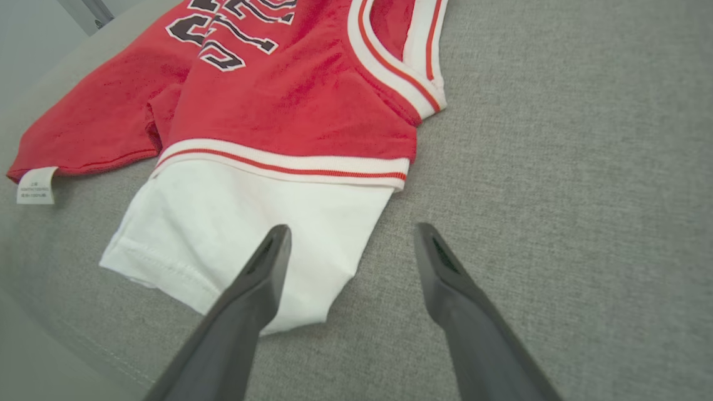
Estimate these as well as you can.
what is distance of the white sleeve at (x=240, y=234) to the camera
14.2 cm
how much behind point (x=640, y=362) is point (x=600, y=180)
3.3 cm
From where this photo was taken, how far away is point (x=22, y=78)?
66.1 cm
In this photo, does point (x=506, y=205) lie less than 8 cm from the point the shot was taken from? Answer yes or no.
no
